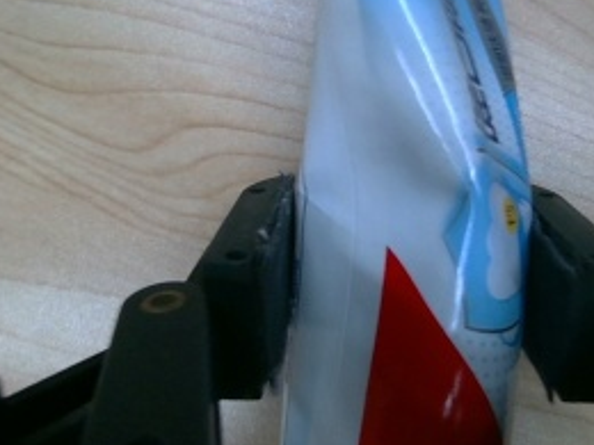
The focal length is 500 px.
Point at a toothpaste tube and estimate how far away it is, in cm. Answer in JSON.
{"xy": [414, 192], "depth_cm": 6.6}
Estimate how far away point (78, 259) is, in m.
0.107
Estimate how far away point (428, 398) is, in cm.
6.4
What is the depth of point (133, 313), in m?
0.063
